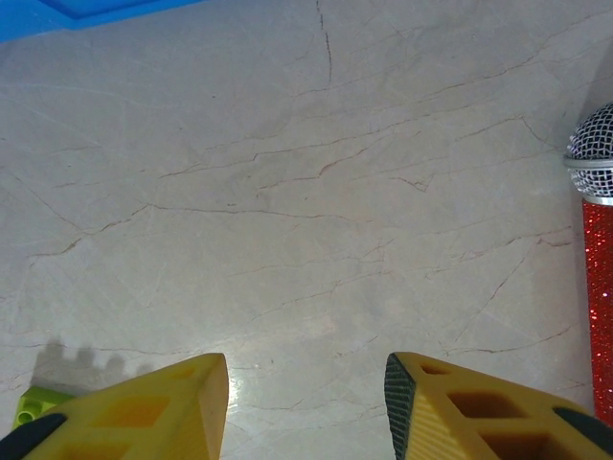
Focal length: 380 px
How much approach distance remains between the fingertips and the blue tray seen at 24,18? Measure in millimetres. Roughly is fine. ~97 mm
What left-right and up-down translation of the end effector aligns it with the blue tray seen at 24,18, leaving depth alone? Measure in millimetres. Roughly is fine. left: 109 mm / up: 82 mm
